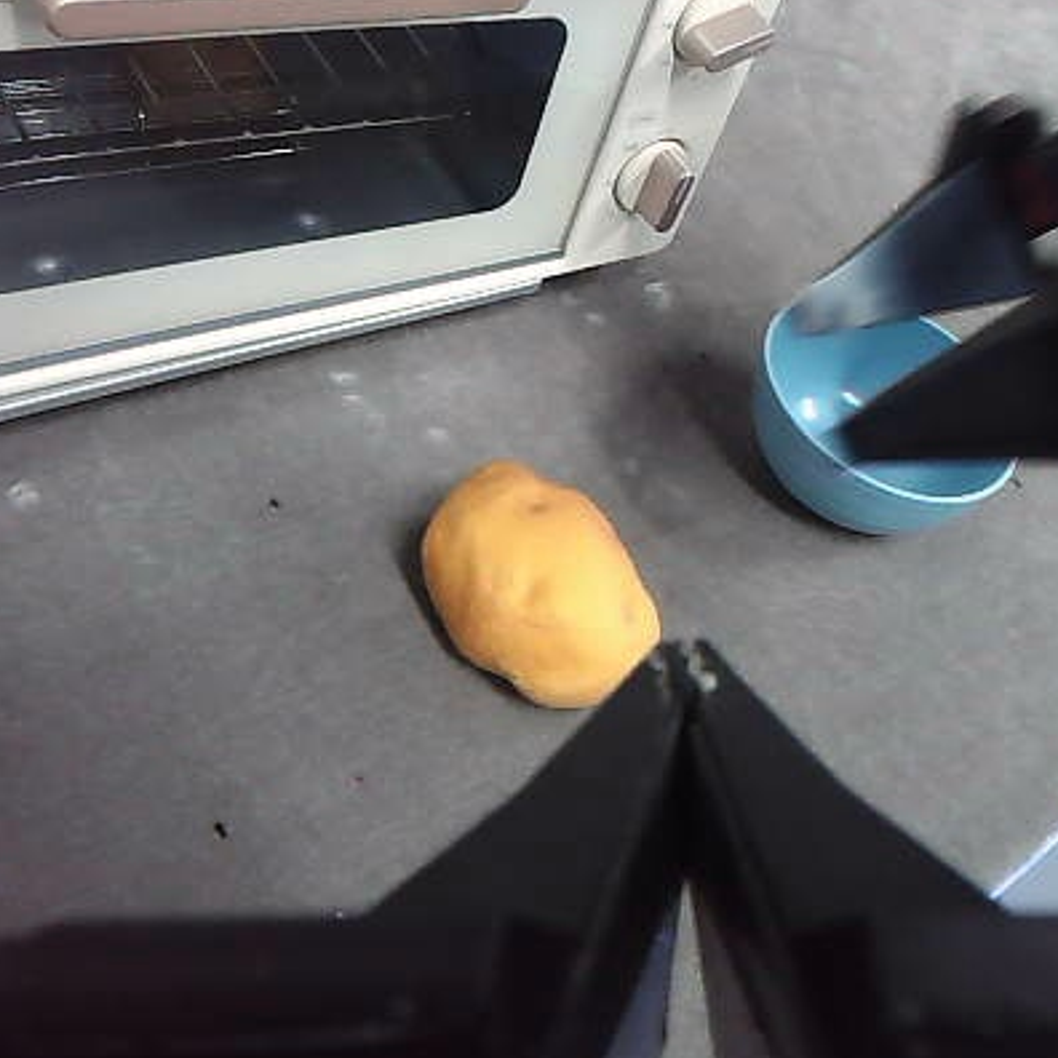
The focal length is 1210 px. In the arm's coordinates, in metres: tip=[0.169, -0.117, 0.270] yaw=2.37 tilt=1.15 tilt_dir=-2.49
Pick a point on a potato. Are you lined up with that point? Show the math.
Potato: at (541, 597)
Where the gripper would land if it went straight down: below the image
Error right in the image ~ 0.022 m
Error up in the image ~ 0.176 m
Image right, in the arm's axes = (cos(yaw), sin(yaw)) = (cos(2.37), sin(2.37)) = (-0.717, 0.697)
Image up, in the arm's axes = (-sin(yaw), cos(yaw)) = (-0.697, -0.717)
Move = error right * image right + error up * image up = 0.022 * (-0.717, 0.697) + 0.176 * (-0.697, -0.717) = (-0.138, -0.111) m
New position = tip + move = (0.169, -0.117) + (-0.138, -0.111) = (0.031, -0.228) m
Distance to move = sqrt((-0.138)**2 + (-0.111)**2) = 0.177 m
Lined up (within 0.02 m)? 0.177 >= 0.02, so no
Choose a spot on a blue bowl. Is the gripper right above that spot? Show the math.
Blue bowl: at (813, 380)
Where the gripper would land if it went straight down: below the image
Error right in the image ~ 0.144 m
Error up in the image ~ 0.345 m
Image right, in the arm's axes = (cos(yaw), sin(yaw)) = (cos(2.37), sin(2.37)) = (-0.717, 0.697)
Image up, in the arm's axes = (-sin(yaw), cos(yaw)) = (-0.697, -0.717)
Move = error right * image right + error up * image up = 0.144 * (-0.717, 0.697) + 0.345 * (-0.697, -0.717) = (-0.344, -0.147) m
New position = tip + move = (0.169, -0.117) + (-0.344, -0.147) = (-0.175, -0.264) m
Distance to move = sqrt((-0.344)**2 + (-0.147)**2) = 0.374 m
Lined up (within 0.02 m)? 0.374 >= 0.02, so no
